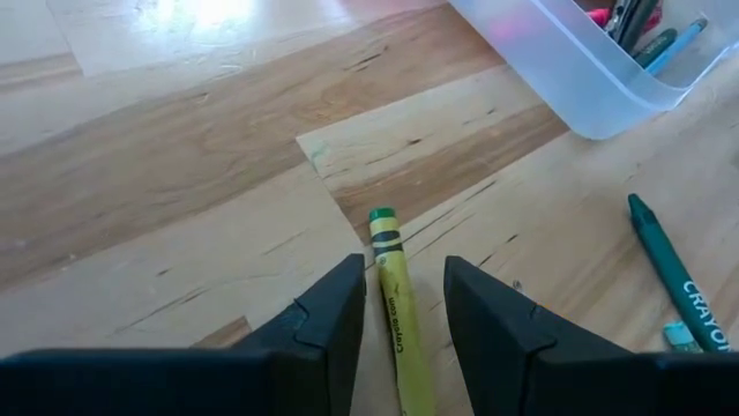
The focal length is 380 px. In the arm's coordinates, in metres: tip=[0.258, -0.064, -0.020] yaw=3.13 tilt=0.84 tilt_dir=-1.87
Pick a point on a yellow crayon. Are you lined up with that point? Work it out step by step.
Yellow crayon: pixel (395, 295)
Spot straight below the gripper: (406, 276)
Error right in the picture ≈ -0.006 m
Error up in the picture ≈ -0.007 m
Picture right, in the arm's axes = (cos(yaw), sin(yaw)) = (cos(3.13), sin(3.13)) = (-1.000, 0.012)
Picture up, in the arm's axes = (-sin(yaw), cos(yaw)) = (-0.012, -1.000)
Move = error right · picture right + error up · picture up = -0.006 · (-1.000, 0.012) + (-0.007) · (-0.012, -1.000) = (0.006, 0.007) m
Target = tip + move = (0.258, -0.064) + (0.006, 0.007) = (0.264, -0.057) m
Distance to move = √(0.006² + 0.007²) = 0.009 m
Lined up (within 0.02 m)? 0.009 < 0.02, so yes
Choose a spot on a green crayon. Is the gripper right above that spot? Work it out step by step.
Green crayon: pixel (664, 259)
Spot straight below the gripper: (406, 276)
Error right in the picture ≈ 0.091 m
Error up in the picture ≈ 0.009 m
Picture right, in the arm's axes = (cos(yaw), sin(yaw)) = (cos(3.13), sin(3.13)) = (-1.000, 0.012)
Picture up, in the arm's axes = (-sin(yaw), cos(yaw)) = (-0.012, -1.000)
Move = error right · picture right + error up · picture up = 0.091 · (-1.000, 0.012) + 0.009 · (-0.012, -1.000) = (-0.091, -0.008) m
Target = tip + move = (0.258, -0.064) + (-0.091, -0.008) = (0.167, -0.072) m
Distance to move = √((-0.091)² + (-0.008)²) = 0.091 m
Lined up (within 0.02 m)? 0.091 ≥ 0.02, so no
